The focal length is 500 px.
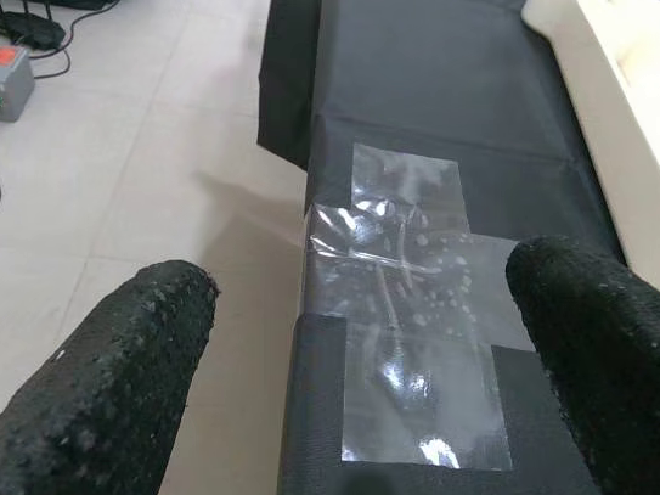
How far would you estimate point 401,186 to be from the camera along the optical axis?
289 mm

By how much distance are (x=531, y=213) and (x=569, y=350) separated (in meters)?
0.232

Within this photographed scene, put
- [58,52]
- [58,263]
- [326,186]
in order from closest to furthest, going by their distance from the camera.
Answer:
[326,186] < [58,263] < [58,52]

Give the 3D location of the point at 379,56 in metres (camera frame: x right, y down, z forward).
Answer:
(0.037, -0.145, 0.372)

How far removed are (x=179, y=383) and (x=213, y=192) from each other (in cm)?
112.0

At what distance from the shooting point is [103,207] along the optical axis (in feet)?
3.482

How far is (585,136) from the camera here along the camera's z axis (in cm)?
35.4

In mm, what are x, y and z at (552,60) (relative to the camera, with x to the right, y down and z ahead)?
(188, -159, 414)

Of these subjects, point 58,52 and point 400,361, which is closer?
point 400,361

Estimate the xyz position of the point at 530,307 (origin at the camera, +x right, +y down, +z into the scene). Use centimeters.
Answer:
(3.7, 1.1, 9.3)

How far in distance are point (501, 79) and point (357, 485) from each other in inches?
12.44

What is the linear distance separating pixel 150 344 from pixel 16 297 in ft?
3.210

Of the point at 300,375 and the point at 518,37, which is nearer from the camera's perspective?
the point at 300,375

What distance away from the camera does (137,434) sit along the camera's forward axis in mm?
68

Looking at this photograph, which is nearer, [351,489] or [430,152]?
[351,489]

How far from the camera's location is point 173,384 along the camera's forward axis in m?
0.080

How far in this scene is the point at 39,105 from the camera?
1.207 meters

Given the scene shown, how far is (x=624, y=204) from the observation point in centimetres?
29.9

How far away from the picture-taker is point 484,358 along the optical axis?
23.5cm

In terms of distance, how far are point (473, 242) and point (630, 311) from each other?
0.679 feet

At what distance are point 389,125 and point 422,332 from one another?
0.148m

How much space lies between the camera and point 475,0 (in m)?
0.453

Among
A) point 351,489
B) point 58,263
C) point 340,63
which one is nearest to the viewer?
point 351,489
